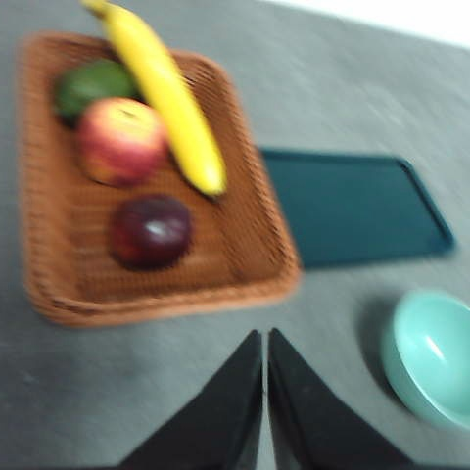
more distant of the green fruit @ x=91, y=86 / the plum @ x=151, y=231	the green fruit
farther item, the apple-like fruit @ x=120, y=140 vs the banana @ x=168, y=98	the banana
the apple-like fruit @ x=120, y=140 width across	0.070 metres
